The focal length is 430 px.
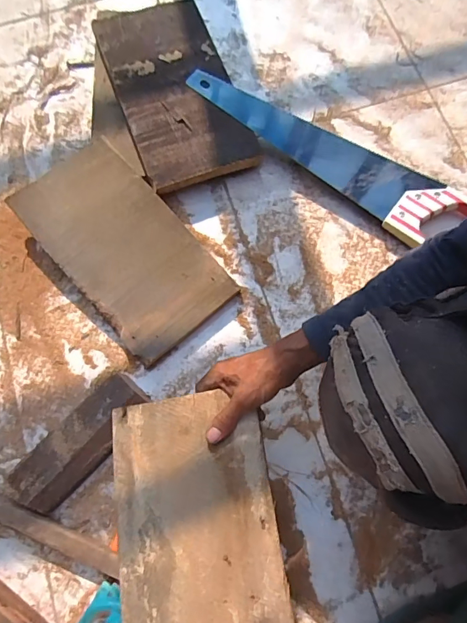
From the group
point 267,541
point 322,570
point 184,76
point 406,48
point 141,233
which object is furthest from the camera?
point 406,48

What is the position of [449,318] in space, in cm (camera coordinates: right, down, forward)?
(13.0, 0.4, 25.5)

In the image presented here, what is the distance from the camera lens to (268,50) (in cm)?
83.3

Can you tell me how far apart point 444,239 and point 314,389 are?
0.960ft

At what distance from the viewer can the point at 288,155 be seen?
724 mm

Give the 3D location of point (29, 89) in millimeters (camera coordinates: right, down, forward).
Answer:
(-372, -402, 822)

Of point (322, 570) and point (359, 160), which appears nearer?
point (322, 570)

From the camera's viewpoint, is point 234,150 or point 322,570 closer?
point 322,570

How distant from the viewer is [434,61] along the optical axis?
0.811 metres

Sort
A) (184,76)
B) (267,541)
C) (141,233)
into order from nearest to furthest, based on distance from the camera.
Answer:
(267,541), (141,233), (184,76)

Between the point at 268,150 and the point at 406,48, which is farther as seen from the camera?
the point at 406,48

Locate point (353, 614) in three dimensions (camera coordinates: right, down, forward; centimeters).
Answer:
(15.6, 39.2, 52.6)

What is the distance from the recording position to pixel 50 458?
1.826 ft

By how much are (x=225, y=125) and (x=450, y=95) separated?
1.350ft

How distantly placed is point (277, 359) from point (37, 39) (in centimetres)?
80.8

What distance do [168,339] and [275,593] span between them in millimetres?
356

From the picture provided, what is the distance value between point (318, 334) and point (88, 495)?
0.395 meters

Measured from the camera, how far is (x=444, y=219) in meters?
0.689

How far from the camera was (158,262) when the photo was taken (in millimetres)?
655

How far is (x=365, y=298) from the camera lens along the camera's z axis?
0.440 m

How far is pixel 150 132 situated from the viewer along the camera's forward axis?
28.11 inches

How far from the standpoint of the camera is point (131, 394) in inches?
22.92

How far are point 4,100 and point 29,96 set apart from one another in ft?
0.148
